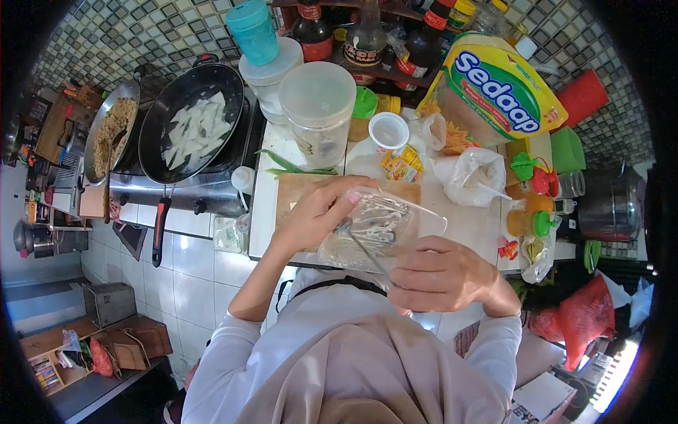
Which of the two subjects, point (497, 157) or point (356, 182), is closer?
point (356, 182)

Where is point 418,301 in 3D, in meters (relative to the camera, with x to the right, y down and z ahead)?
(0.074, 0.070, 0.163)

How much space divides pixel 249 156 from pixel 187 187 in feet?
0.656

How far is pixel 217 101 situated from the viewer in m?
0.473

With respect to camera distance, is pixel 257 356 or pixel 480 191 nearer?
pixel 257 356

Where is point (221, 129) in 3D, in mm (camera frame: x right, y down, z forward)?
(-274, -225, 463)

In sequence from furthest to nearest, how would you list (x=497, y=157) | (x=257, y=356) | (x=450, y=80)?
1. (x=497, y=157)
2. (x=450, y=80)
3. (x=257, y=356)

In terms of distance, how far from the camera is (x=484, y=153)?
31.0 centimetres

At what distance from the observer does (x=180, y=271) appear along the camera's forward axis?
131.2cm

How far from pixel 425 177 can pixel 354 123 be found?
187mm

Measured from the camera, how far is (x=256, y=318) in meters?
0.325

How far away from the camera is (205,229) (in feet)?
2.049

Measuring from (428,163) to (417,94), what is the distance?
0.173 meters

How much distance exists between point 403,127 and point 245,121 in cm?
40.9

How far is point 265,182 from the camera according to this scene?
16.70 inches

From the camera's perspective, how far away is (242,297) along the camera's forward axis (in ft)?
0.983

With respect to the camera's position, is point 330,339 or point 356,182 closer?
point 330,339

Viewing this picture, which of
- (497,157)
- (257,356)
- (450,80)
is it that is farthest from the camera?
(497,157)

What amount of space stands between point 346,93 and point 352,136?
7.40 inches

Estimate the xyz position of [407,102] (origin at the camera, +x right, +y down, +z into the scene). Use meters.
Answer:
(0.184, -0.278, 0.444)

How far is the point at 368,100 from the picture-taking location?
1.021 feet

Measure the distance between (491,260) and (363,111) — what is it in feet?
1.458

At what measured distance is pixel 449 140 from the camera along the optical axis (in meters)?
0.355
